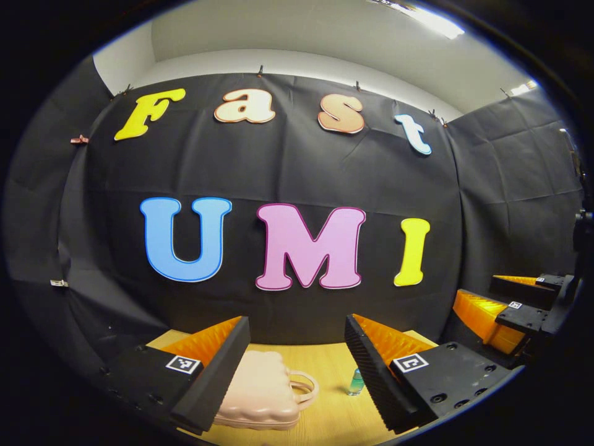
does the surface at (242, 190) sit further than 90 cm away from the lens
no
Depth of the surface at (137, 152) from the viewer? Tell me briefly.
Depth: 56.5 cm.
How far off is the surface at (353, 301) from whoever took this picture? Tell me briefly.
Roughly 65.0 cm from the viewpoint.
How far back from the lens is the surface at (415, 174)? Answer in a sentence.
The camera is 72.8 cm from the surface at (415, 174).
